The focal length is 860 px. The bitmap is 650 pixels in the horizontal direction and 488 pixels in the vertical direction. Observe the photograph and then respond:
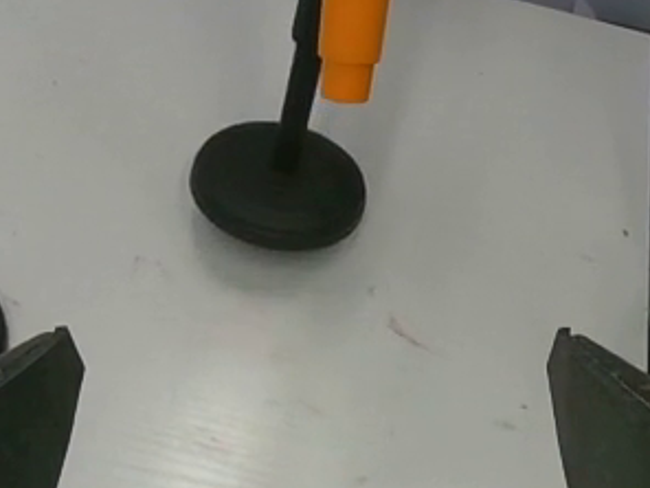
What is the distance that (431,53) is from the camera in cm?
67.9

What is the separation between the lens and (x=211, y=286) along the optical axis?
21.09 inches

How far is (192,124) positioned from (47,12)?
156 mm

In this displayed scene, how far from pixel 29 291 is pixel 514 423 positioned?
11.83 inches

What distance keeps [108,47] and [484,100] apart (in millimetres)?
285

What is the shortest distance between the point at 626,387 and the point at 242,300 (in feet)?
1.406

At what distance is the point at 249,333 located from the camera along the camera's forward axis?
20.49 inches

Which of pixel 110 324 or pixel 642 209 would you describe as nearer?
pixel 110 324

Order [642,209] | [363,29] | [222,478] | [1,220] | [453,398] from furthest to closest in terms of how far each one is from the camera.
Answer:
[642,209], [1,220], [453,398], [222,478], [363,29]

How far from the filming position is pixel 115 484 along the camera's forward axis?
1.510ft

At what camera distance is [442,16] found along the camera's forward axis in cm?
70.6

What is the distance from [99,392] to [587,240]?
33.6 centimetres

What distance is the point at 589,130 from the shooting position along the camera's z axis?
651mm

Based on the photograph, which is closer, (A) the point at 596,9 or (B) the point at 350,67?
(B) the point at 350,67

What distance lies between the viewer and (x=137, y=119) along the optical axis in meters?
0.605

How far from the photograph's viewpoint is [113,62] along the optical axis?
0.634 metres

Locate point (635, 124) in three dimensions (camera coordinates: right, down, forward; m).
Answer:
(0.242, -0.093, 0.662)

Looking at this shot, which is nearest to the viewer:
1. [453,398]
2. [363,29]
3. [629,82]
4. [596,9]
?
[363,29]

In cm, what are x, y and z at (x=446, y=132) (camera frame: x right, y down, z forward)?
(9.0, -8.1, 63.2)

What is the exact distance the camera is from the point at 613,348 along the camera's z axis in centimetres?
54.4

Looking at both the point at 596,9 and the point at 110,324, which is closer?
the point at 110,324

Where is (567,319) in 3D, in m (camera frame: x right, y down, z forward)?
(0.157, 0.049, 0.552)

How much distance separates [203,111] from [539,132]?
0.249m
